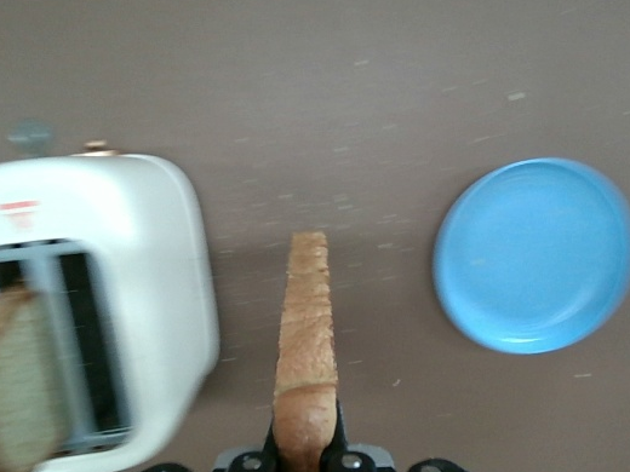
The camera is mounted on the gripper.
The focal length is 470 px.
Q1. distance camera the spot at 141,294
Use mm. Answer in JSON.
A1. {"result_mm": 314}

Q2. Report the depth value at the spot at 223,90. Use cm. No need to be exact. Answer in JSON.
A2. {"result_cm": 44}

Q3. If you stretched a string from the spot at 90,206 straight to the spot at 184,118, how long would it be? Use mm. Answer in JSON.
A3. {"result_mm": 176}

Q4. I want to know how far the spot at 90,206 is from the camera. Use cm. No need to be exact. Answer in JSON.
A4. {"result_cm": 30}

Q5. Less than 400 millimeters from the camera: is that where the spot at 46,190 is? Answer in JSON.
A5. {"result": true}

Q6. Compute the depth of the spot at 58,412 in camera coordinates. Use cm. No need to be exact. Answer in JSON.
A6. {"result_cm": 32}

